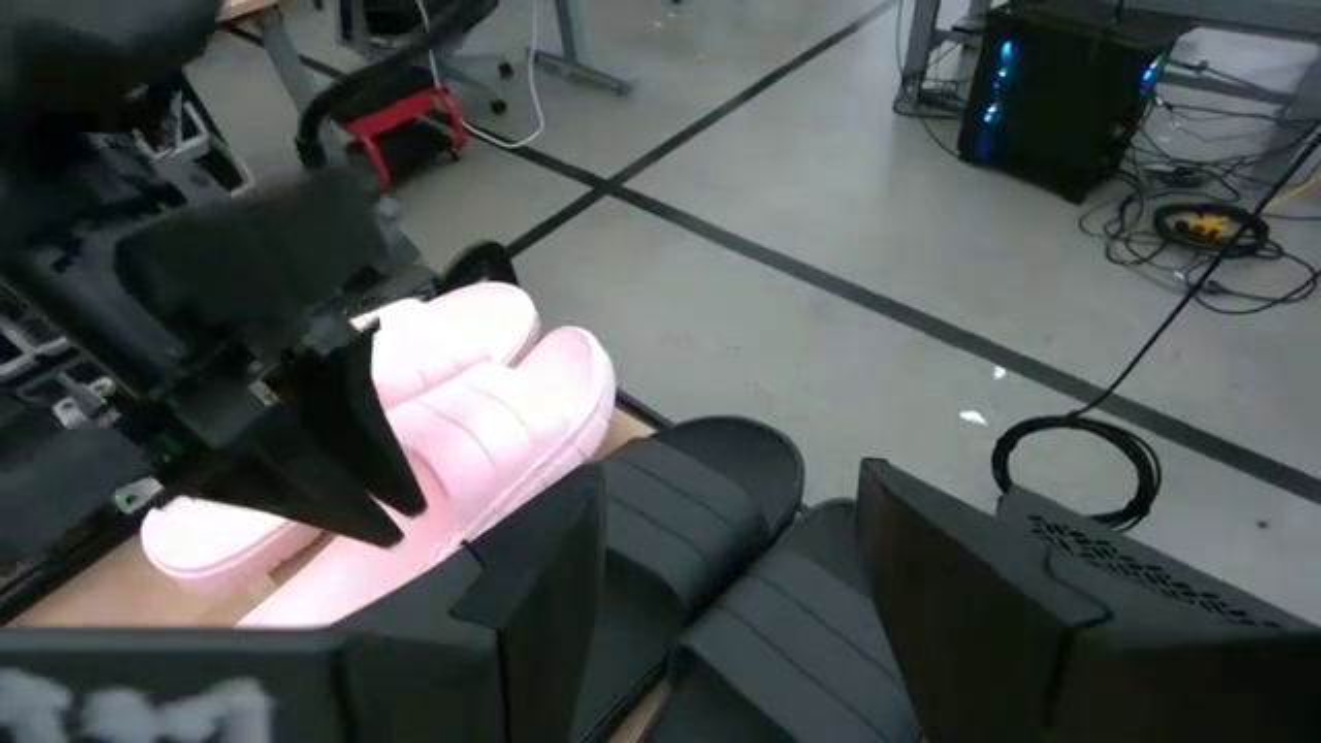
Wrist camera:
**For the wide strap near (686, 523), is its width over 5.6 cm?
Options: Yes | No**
Yes

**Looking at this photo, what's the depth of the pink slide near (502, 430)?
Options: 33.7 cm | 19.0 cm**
33.7 cm

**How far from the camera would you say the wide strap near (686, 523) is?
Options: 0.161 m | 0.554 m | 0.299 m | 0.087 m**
0.299 m

